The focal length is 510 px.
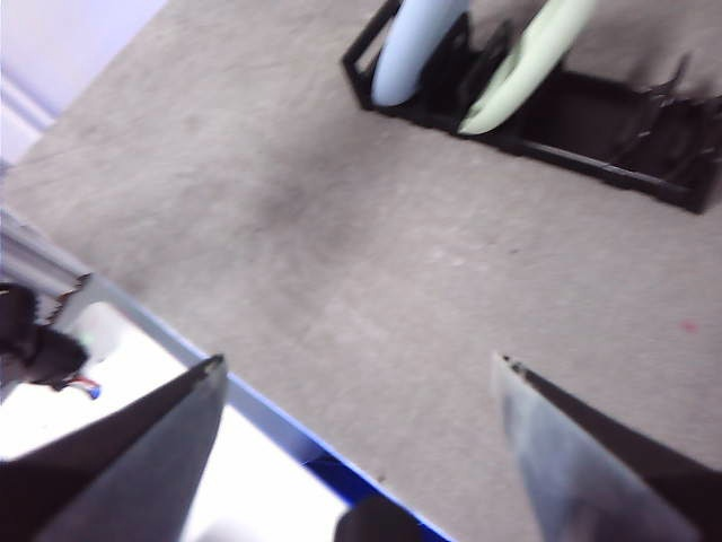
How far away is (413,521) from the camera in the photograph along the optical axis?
0.149m

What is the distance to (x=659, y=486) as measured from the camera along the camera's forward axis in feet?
0.245

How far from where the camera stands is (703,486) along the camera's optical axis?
0.067 meters

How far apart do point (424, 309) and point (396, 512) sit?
1.194ft

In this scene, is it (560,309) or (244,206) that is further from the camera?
(244,206)

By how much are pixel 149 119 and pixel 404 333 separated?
53.8 cm

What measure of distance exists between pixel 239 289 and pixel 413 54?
31.2 centimetres

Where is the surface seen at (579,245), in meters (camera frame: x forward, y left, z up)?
(0.488, -0.200, 0.023)

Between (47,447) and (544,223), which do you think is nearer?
(47,447)

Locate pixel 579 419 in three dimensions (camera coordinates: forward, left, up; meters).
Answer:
(0.098, -0.040, -0.029)

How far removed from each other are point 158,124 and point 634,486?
80.4 cm

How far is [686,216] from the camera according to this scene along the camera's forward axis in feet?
1.544

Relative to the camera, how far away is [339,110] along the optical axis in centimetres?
66.5

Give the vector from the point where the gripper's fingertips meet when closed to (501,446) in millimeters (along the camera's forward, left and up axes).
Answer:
(296, -111, -123)

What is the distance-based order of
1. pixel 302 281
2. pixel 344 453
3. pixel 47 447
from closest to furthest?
pixel 47 447, pixel 344 453, pixel 302 281

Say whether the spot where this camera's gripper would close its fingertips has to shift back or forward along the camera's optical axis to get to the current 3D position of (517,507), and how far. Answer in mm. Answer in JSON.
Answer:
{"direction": "forward", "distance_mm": 273}

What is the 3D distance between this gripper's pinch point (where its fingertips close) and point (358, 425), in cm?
35.9

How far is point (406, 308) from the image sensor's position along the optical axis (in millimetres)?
511

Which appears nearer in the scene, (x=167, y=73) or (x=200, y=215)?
(x=200, y=215)

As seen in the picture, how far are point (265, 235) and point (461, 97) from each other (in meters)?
0.271

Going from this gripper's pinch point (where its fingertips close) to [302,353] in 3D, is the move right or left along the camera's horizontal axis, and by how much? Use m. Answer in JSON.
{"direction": "left", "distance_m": 0.069}

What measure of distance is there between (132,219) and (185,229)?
0.091 m

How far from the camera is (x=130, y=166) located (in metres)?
0.733

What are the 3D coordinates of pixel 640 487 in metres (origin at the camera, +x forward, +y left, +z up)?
(0.078, -0.041, -0.033)

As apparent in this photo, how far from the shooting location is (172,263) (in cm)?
62.9

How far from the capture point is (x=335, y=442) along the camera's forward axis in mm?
472

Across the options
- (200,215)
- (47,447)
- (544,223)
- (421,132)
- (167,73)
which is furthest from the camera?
(167,73)
